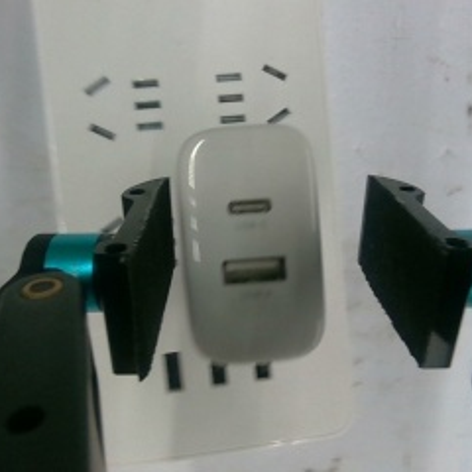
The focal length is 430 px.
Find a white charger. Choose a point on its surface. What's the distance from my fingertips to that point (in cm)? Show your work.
Where the fingertips would meet: pixel (267, 260), depth: about 11.2 cm
White charger: pixel (246, 191), depth: about 8.9 cm
Ahead = object depth - fingertip depth = 8.9 - 11.2 = -2.3 cm
Right of the fingertips: about -0.6 cm
Down from the fingertips: about -1.6 cm
Distance = sqrt(ahead^2 + right^2 + down^2) = sqrt((-2.3)^2 + (-0.6)^2 + (-1.6)^2) = 2.9 cm
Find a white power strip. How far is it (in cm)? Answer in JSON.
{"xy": [166, 69], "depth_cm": 12.9}
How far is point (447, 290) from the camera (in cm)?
7.8
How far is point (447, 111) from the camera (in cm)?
16.8
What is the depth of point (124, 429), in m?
0.13
